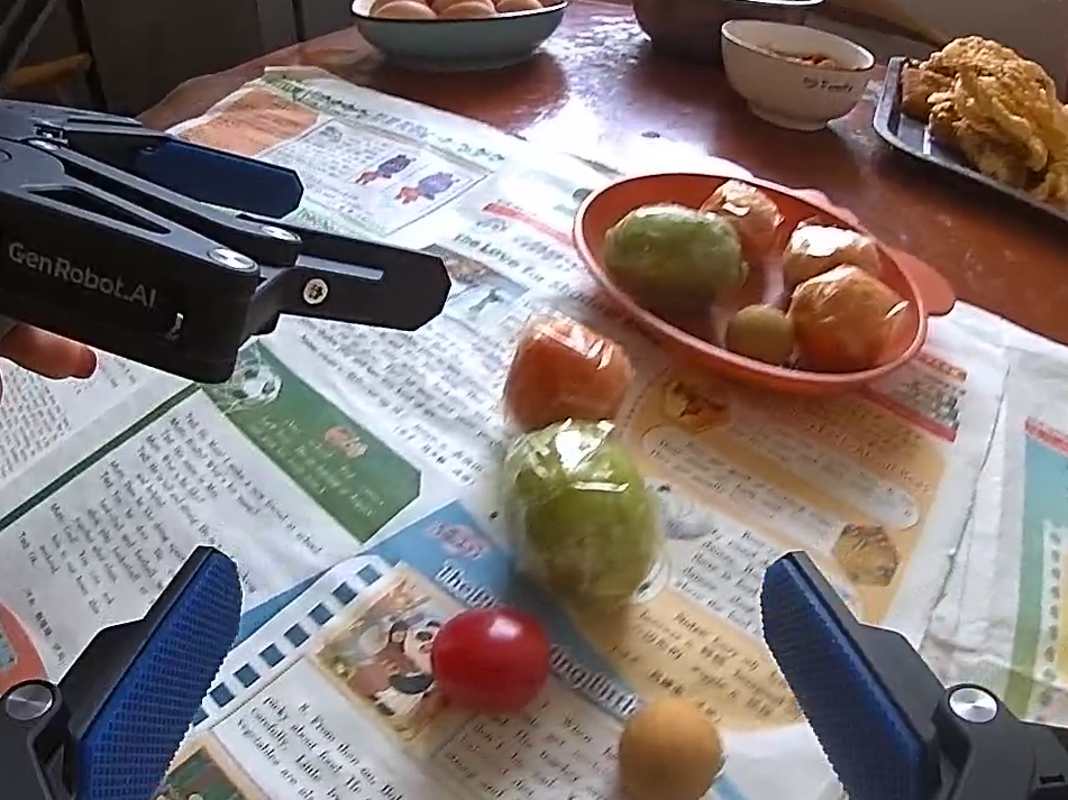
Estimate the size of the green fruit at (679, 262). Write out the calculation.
Physical size ≈ 4.6 cm
Edge pixels: (639, 208), (711, 304)
Apparent size = sqrt((711 - 639)^2 + (304 - 208)^2) = 120 px
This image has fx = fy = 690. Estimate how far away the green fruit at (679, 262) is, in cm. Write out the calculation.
Depth = focal length * physical size / apparent size = 690 * 4.6 / 120 = 26.4 cm
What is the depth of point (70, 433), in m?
0.238
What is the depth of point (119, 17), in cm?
92.1
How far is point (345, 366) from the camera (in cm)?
26.2
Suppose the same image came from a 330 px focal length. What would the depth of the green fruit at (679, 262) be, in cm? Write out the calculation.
Depth = focal length * physical size / apparent size = 330 * 4.6 / 120 = 12.6 cm
